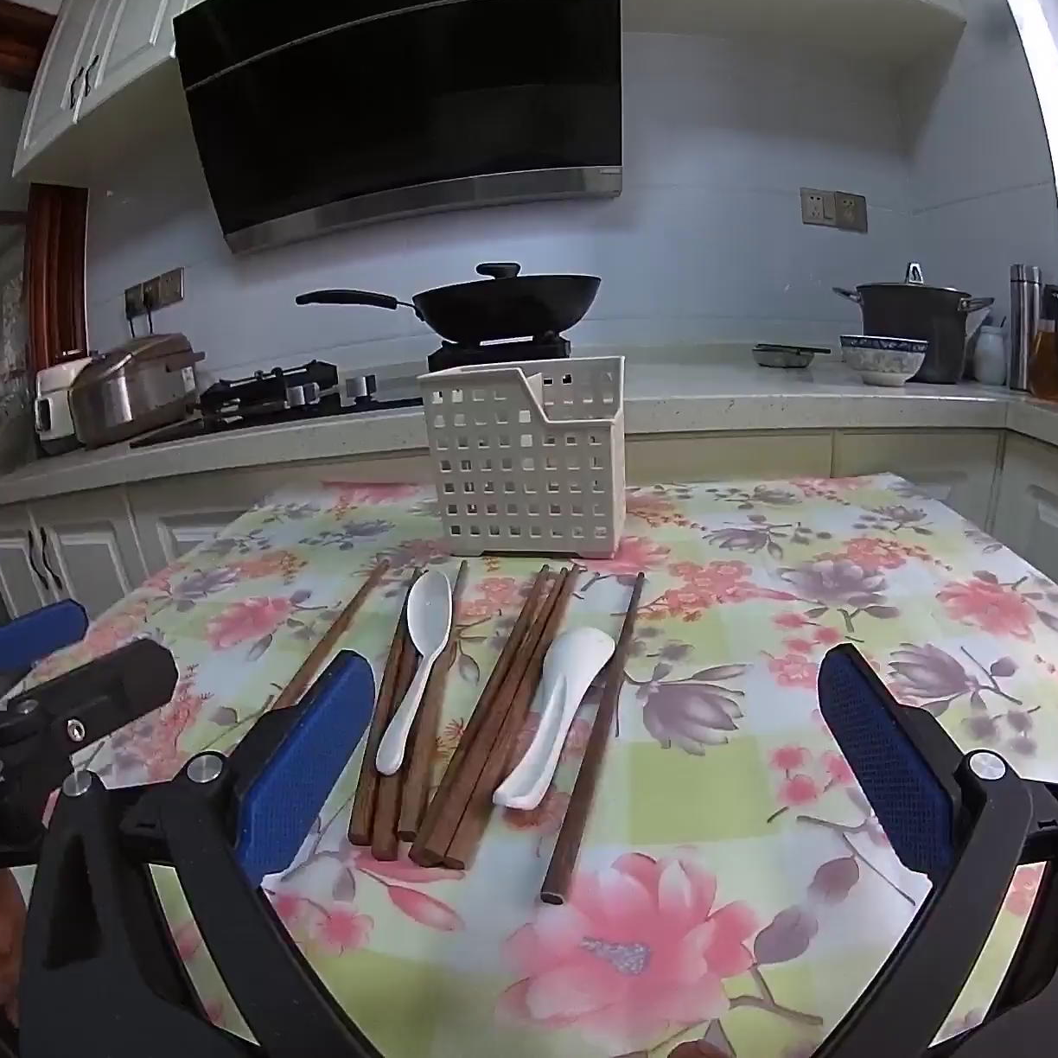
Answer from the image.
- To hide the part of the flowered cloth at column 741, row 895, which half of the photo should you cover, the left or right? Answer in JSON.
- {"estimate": "right"}
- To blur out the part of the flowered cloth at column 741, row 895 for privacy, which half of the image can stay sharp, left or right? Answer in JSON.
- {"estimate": "left"}
